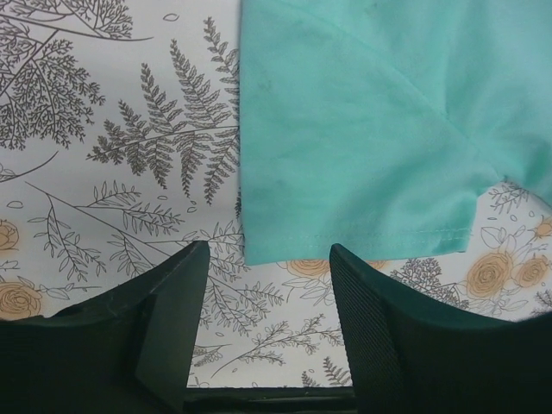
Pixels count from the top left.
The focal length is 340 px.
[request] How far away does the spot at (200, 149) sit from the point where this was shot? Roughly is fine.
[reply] Approximately 18 centimeters.
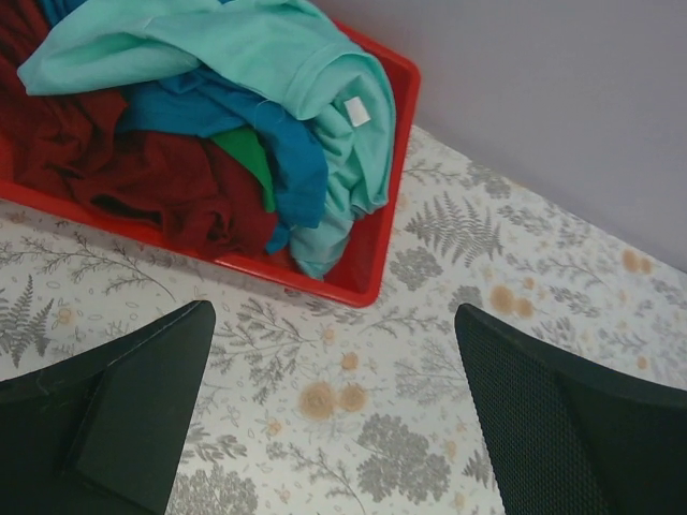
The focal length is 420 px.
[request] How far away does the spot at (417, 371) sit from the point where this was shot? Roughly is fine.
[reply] Approximately 49 centimeters.
